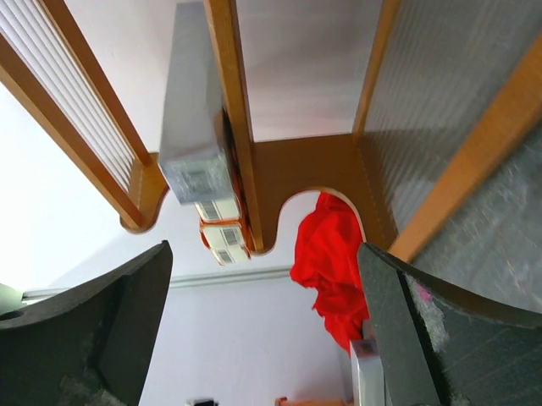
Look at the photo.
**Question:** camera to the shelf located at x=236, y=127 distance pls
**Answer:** 0.192 m, roughly.

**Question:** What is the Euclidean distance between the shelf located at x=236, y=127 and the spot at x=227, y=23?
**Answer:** That's roughly 0.061 m.

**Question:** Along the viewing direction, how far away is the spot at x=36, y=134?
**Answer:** It's about 0.467 m away.

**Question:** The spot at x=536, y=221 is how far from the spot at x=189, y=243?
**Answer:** 0.750 m or so.

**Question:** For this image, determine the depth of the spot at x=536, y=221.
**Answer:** Approximately 0.174 m.

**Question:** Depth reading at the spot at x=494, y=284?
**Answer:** It's about 0.212 m away.

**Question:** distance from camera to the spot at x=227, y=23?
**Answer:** Close to 0.140 m.

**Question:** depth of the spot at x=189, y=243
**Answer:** Somewhere near 0.835 m.

